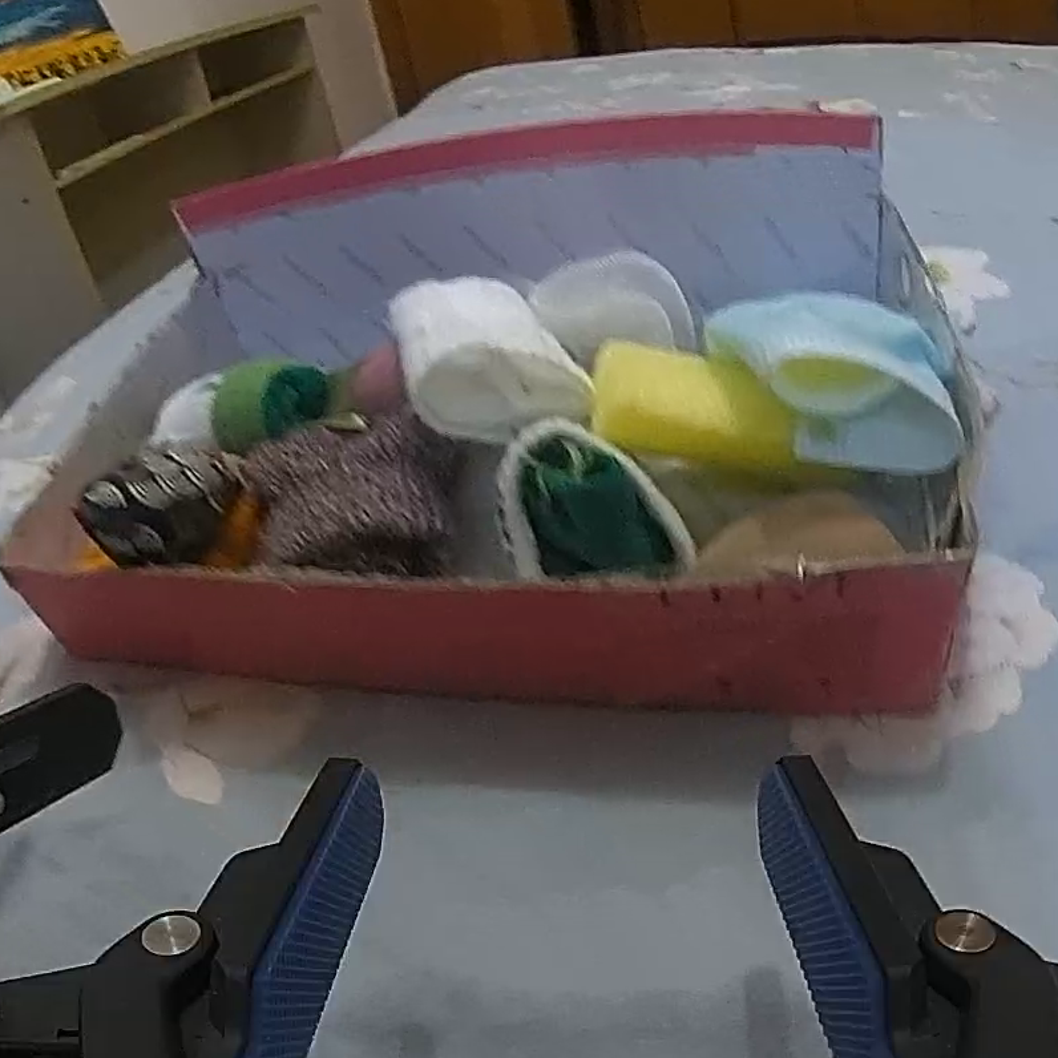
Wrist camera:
The maximum extent of the yellow sponge located at (x=657, y=399) is roughly 2.0 in.
The camera's distance to the yellow sponge located at (x=657, y=399) comes out to 7.7 in.
The box located at (x=754, y=201) sits 10.0 in from the camera.
The distance from the yellow sponge located at (x=657, y=399) to the box located at (x=754, y=201) is 4.3 in.
